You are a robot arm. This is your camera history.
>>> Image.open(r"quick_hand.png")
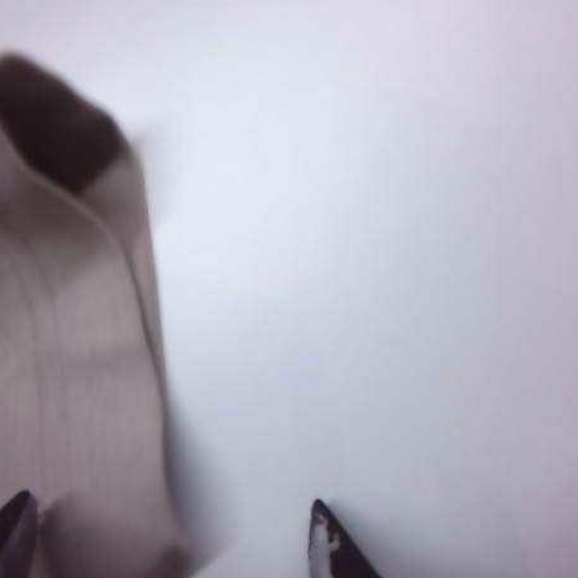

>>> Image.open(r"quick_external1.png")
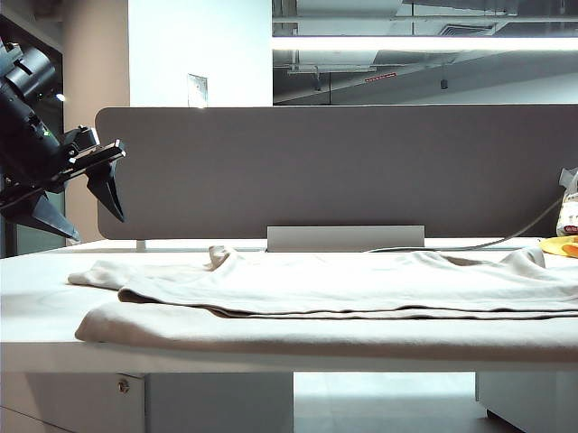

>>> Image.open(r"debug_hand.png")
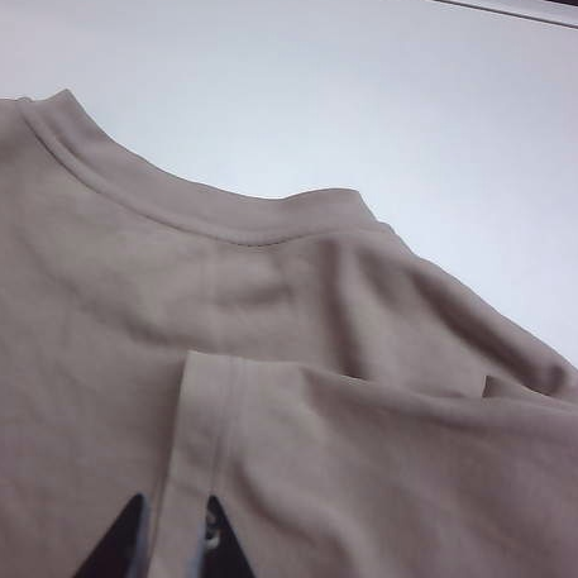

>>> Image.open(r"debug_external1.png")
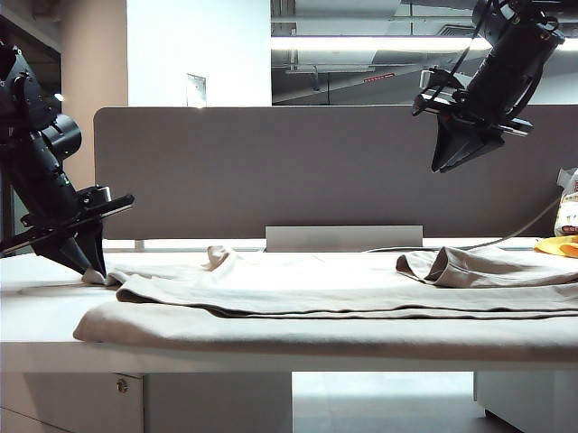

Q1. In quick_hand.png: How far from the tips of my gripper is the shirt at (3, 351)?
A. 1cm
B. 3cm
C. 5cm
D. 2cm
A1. C. 5cm

